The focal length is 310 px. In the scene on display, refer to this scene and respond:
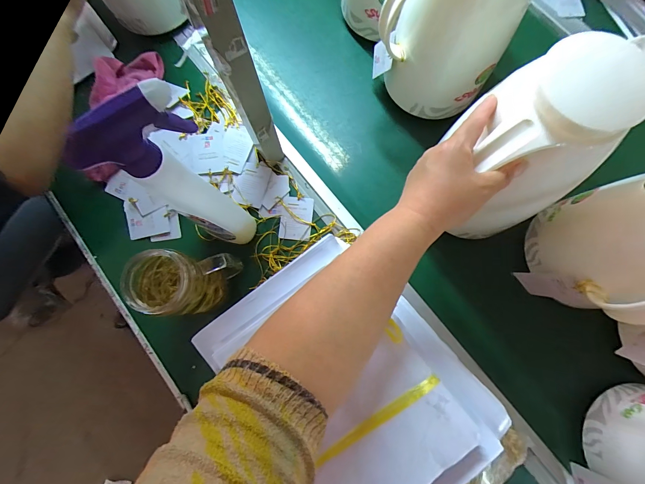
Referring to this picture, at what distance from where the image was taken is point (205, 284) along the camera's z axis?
388 millimetres

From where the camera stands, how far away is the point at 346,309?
0.818 ft

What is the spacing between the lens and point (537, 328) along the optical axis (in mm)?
464

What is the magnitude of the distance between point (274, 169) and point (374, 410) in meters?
0.374

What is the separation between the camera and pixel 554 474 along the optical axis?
41.3cm

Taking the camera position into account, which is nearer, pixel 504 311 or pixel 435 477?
pixel 435 477

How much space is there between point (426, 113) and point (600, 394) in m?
0.482

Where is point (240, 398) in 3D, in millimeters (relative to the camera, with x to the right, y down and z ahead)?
(-58, 111, 217)

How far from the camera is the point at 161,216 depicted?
0.501 m

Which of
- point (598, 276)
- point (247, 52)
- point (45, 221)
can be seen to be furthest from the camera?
point (45, 221)

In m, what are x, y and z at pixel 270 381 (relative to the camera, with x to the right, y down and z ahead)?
(-0.039, 0.104, 0.228)

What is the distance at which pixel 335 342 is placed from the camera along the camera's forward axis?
0.244 meters

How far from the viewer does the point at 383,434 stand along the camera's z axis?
316 millimetres

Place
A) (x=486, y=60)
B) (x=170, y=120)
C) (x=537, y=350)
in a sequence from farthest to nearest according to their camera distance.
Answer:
(x=537, y=350) → (x=486, y=60) → (x=170, y=120)

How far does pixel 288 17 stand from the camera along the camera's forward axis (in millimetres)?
586

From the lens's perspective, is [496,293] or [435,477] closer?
[435,477]

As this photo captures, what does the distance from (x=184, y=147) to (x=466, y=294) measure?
51.2 centimetres

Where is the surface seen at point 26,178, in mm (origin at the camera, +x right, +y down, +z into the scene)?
(-458, -99, 474)

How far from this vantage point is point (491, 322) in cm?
47.5

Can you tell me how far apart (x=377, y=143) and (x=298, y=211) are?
0.185 meters

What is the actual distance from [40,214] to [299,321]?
52.0cm

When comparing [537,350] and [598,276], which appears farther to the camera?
[537,350]

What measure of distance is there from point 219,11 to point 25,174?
0.442m
